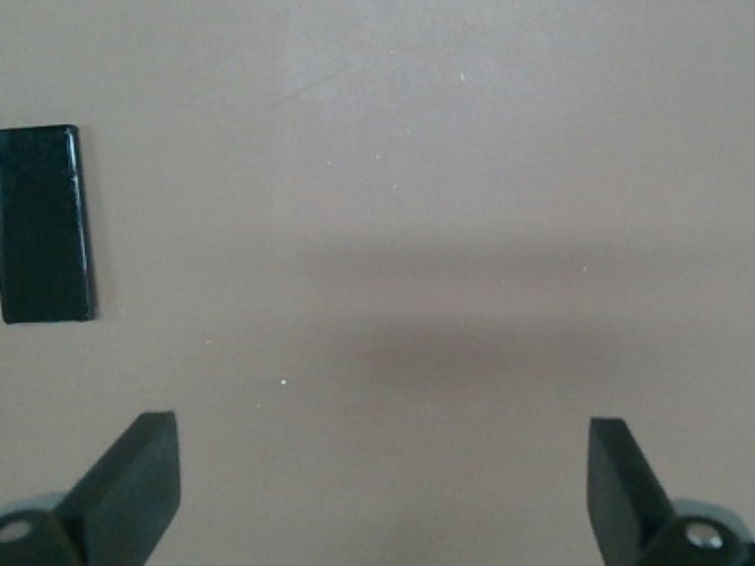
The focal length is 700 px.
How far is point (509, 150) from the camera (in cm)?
54.9
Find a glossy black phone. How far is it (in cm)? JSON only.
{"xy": [33, 163], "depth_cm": 55.2}
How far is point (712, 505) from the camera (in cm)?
55.7
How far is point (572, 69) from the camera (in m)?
0.543
